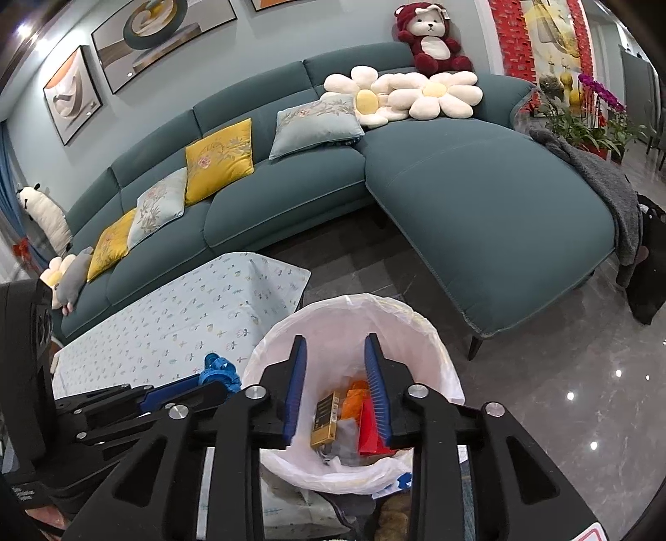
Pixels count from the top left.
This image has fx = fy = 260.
measured depth of the teal sectional sofa at x=478, y=200: 50 centimeters.
measured depth of the point at x=212, y=125: 119 centimeters.
measured depth of the point at x=428, y=208: 56 centimeters.
measured depth of the red packet at x=368, y=433: 32 centimeters.
measured depth of the orange wrapper at x=354, y=402: 37 centimeters.
